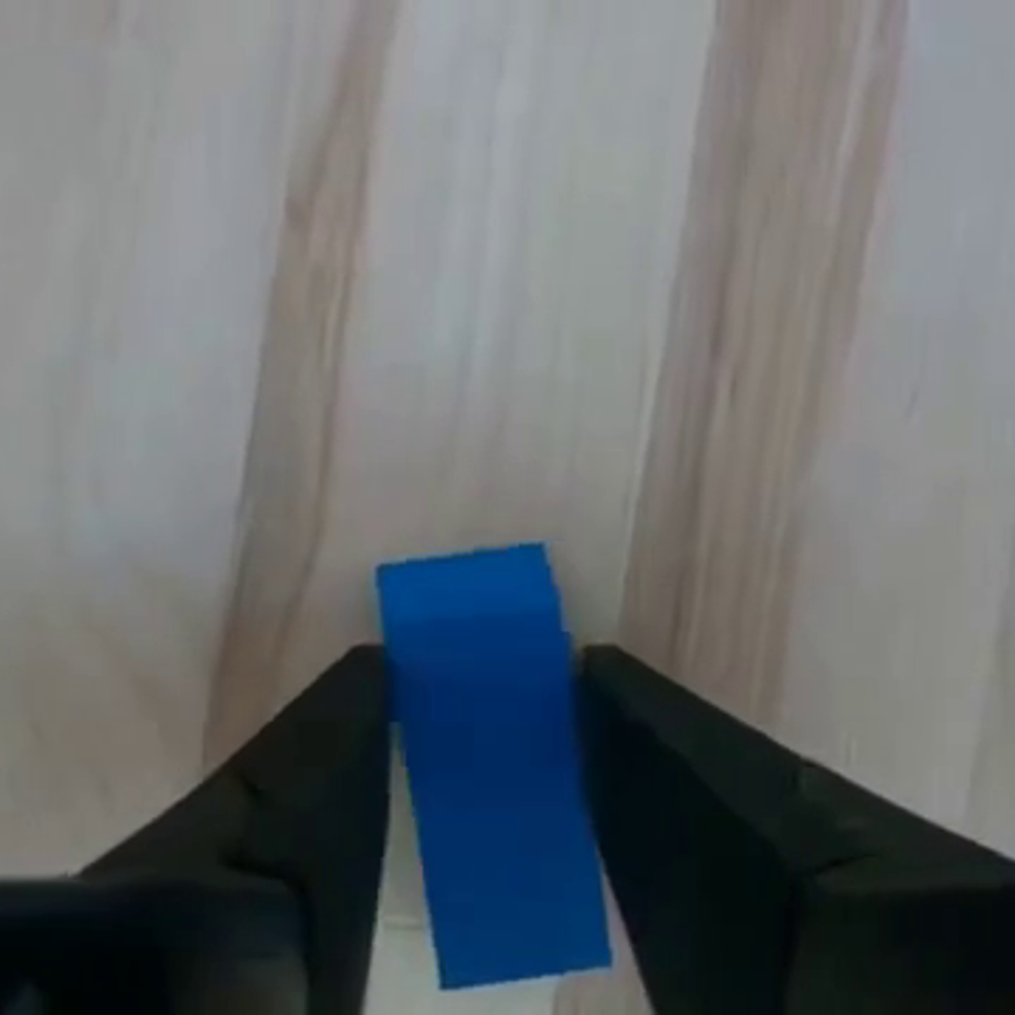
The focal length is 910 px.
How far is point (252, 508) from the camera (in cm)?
10.2
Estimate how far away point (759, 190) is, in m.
0.103
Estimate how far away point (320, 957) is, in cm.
6.4
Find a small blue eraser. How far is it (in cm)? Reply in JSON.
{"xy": [483, 762], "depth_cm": 9.5}
